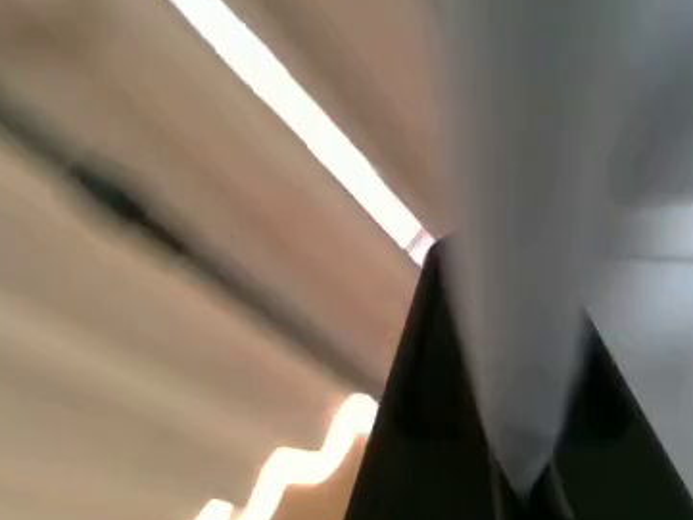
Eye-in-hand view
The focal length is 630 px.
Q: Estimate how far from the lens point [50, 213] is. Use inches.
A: 30.2 in
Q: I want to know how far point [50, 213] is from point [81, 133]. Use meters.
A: 0.119 m
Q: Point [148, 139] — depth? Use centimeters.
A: 75.3 cm
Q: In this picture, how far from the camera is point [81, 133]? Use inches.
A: 27.7 in
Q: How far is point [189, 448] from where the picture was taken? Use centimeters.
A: 111.8 cm
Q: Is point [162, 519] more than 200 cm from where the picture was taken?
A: no
